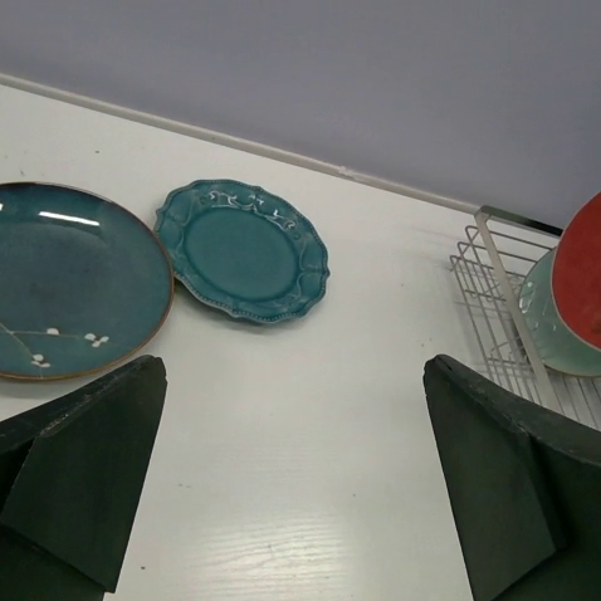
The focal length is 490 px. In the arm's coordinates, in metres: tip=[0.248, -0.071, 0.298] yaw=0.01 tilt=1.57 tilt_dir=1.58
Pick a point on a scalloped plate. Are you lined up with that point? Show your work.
Scalloped plate: at (248, 254)
Spot straight below the gripper: (147, 560)
Gap right in the image ≈ 0.046 m
Gap up in the image ≈ 0.323 m
Image right, in the arm's axes = (cos(yaw), sin(yaw)) = (cos(0.01), sin(0.01)) = (1.000, 0.010)
Image up, in the arm's axes = (-sin(yaw), cos(yaw)) = (-0.010, 1.000)
Move = gap right * image right + gap up * image up = 0.046 * (1.000, 0.010) + 0.323 * (-0.010, 1.000) = (0.043, 0.323) m
Target = tip + move = (0.248, -0.071) + (0.043, 0.323) = (0.291, 0.252) m
Distance to move = sqrt(0.043^2 + 0.323^2) = 0.326 m
Lined up (within 0.02 m)? 0.326 >= 0.02, so no
